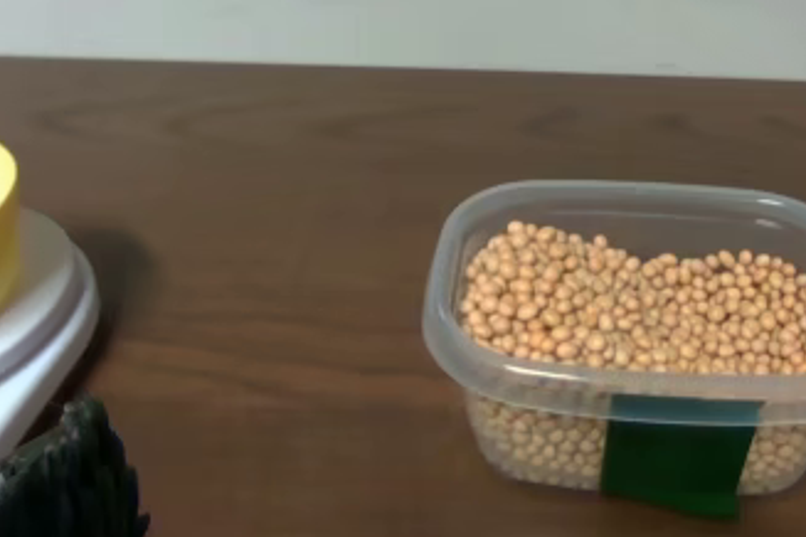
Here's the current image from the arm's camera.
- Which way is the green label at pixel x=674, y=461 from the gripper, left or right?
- Right for the green label at pixel x=674, y=461.
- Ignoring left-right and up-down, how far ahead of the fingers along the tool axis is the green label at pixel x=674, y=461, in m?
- Roughly 0.138m ahead of the tips.
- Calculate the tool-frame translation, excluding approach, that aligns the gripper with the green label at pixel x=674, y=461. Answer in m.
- The gripper should go 0.055m to the right and 0.124m down.
